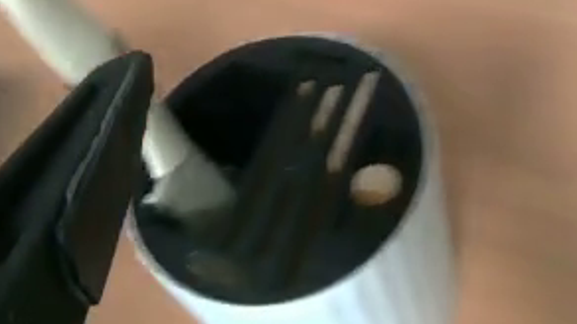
**how far away is pixel [512, 93] from the camera in this shot
Answer in a sentence.**
Its depth is about 54.1 cm.

**Camera-wise, pixel [485, 2] or pixel [170, 117], which is closer? Tell me briefly.**
Looks like pixel [170, 117].

**From the camera's point of view, how much farther is pixel [570, 149] than pixel [273, 307]? Answer in a sentence.**
It's 22.1 cm farther away.

